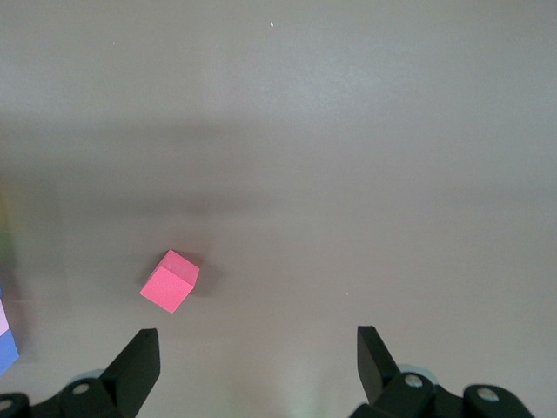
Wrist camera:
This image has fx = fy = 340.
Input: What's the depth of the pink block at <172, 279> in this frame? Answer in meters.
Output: about 0.508 m
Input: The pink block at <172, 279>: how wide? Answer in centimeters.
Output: about 6.0 cm
